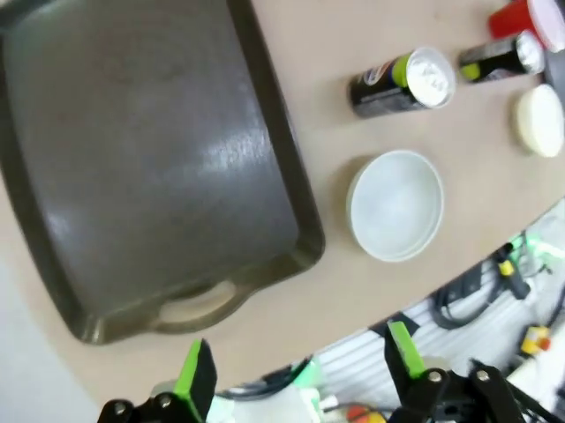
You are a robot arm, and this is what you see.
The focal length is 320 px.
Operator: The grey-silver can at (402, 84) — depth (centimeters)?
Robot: approx. 22.7 cm
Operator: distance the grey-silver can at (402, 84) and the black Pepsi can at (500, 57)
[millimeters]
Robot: approx. 185 mm
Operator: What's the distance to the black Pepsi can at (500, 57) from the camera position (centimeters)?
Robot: approx. 27.7 cm
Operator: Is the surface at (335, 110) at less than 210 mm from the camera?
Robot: no
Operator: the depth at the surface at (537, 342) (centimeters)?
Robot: approx. 65.4 cm
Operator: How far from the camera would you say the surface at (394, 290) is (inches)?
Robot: approx. 14.9 in
